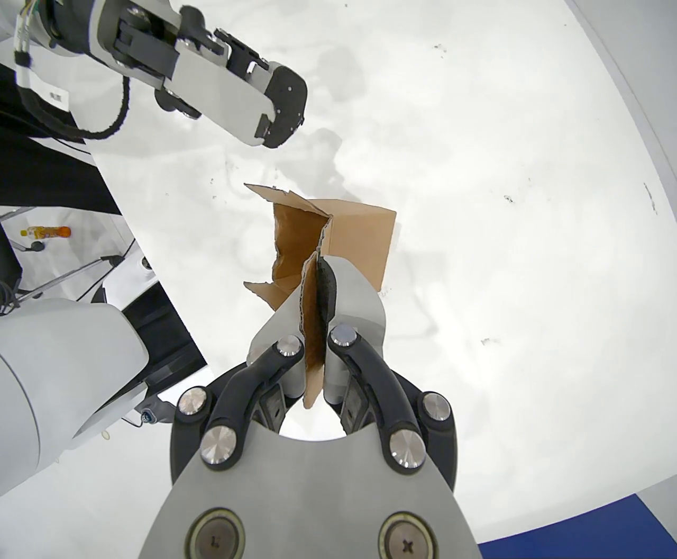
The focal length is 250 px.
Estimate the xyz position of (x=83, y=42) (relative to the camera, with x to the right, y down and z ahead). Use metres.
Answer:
(-0.132, -0.125, 0.127)

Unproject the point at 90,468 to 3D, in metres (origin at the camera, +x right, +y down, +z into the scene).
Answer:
(-1.572, 1.366, 1.596)

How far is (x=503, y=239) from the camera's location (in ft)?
0.889

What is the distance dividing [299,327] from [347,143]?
0.262m

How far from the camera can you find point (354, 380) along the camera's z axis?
0.260ft

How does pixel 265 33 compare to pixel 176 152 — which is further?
pixel 176 152

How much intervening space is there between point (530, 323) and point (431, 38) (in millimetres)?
335

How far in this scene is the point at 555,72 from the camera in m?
0.234

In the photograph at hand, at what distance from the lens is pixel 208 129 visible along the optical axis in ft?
1.081

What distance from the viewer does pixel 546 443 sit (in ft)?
0.947

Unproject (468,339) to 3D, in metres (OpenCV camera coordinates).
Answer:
(0.174, 0.085, 0.295)

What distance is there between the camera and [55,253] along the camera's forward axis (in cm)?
130.0

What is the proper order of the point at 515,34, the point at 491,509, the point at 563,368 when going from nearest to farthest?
the point at 515,34, the point at 563,368, the point at 491,509

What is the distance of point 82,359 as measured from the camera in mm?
348

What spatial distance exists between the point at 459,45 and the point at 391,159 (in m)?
0.137

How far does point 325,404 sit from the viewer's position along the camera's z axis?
1.156 ft

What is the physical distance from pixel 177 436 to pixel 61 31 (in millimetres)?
217

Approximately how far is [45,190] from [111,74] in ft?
1.591

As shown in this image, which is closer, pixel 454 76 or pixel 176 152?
pixel 454 76

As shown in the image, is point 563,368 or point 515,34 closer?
point 515,34

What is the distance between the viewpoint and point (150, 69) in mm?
121

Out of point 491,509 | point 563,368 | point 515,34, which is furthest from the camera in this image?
point 491,509

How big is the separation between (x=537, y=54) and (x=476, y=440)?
0.452 metres
